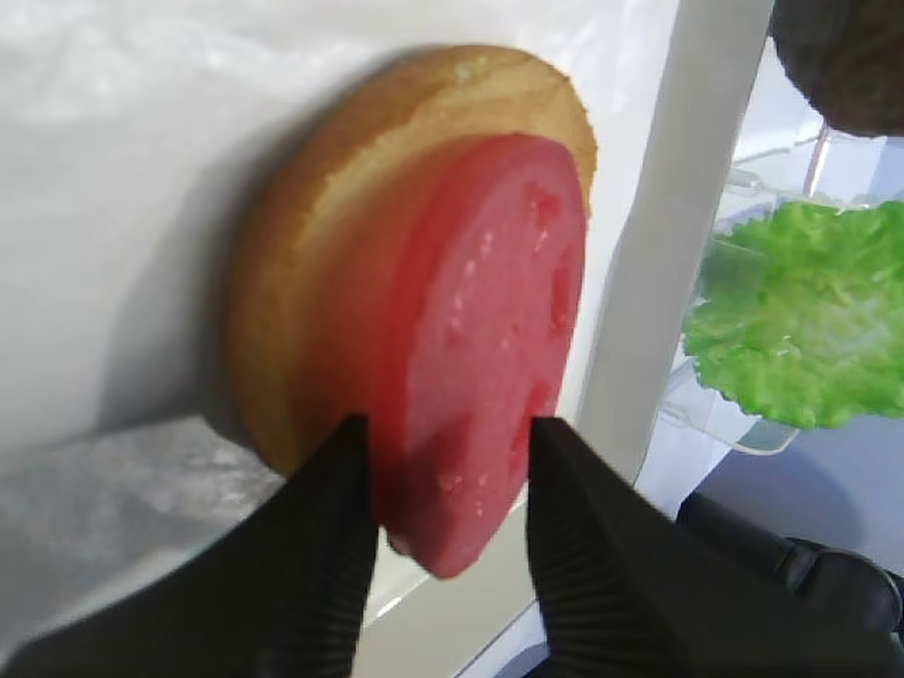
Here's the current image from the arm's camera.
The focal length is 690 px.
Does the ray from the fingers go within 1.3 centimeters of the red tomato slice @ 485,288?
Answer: No.
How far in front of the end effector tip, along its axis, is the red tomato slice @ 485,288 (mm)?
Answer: About 6 millimeters.
